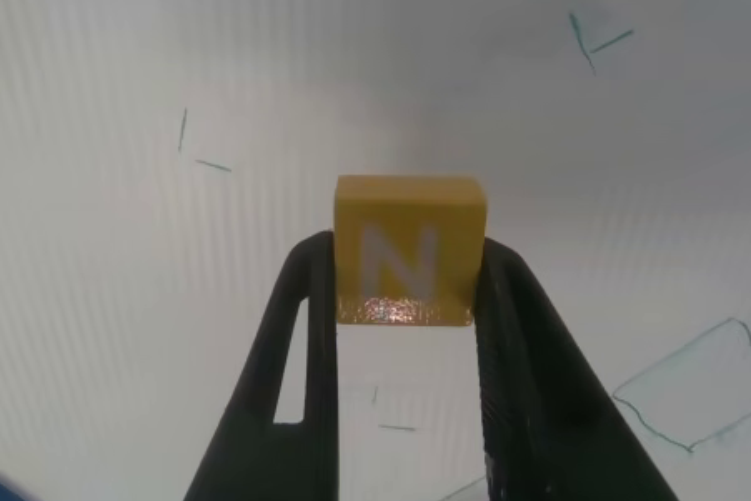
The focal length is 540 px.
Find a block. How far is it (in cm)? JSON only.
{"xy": [410, 220], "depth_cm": 10.8}
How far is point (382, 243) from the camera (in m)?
0.111
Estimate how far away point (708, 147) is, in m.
0.156
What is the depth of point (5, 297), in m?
0.182
